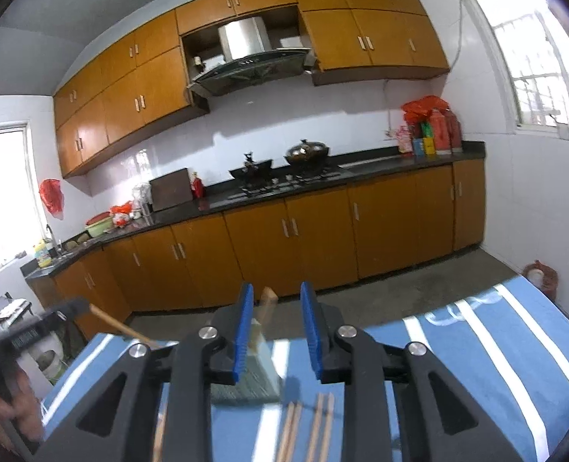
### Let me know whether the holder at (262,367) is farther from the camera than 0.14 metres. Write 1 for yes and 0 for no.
1

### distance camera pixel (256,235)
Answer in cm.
141.3 centimetres

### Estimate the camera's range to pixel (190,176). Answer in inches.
72.7 inches

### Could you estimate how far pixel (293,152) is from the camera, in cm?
147.8 centimetres

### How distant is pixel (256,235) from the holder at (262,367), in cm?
117.1 centimetres

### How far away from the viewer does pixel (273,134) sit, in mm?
1743 millimetres

